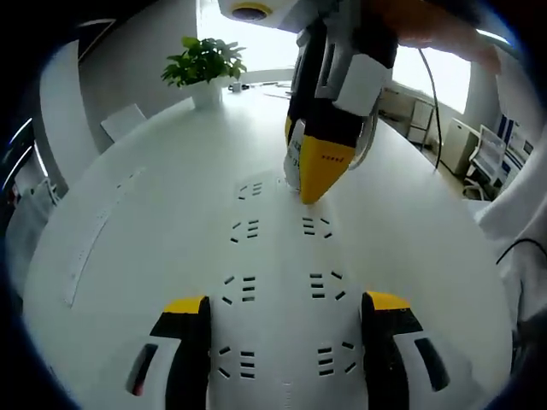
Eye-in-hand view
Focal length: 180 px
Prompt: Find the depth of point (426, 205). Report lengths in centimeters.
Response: 17.8

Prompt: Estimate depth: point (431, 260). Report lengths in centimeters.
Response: 12.7

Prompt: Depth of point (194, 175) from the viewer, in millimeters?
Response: 239

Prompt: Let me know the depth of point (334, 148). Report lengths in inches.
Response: 3.4

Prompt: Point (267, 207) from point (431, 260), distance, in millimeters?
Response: 165

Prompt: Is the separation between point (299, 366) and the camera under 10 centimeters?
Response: Yes.

